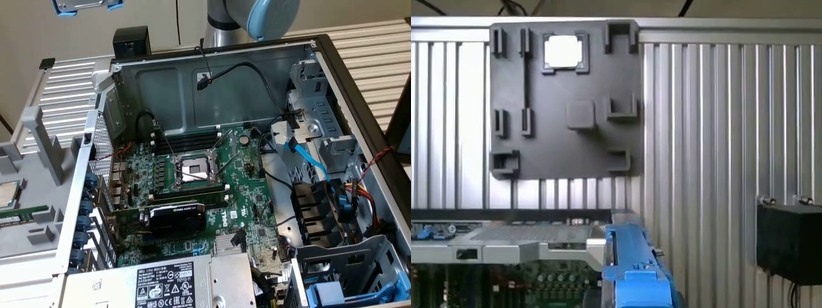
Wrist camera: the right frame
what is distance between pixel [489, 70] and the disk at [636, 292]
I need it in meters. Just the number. 0.48
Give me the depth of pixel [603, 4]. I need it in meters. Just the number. 1.38
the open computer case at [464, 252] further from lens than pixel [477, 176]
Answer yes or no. No
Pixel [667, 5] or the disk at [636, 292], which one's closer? disk at [636, 292]
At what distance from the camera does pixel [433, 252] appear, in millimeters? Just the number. 335
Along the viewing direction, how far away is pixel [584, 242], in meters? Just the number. 0.36
